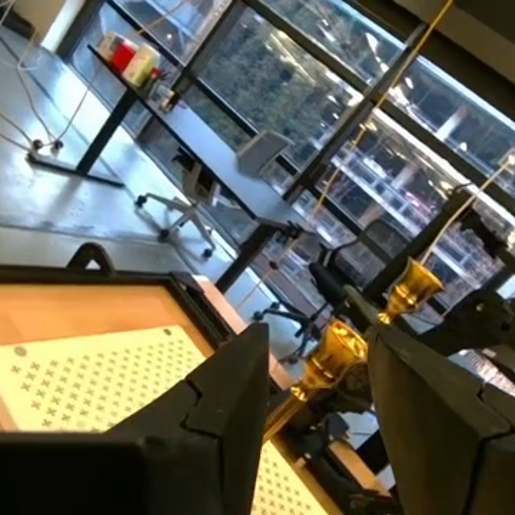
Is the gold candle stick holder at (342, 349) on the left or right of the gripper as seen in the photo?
Right
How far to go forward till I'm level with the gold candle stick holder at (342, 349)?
12 centimeters
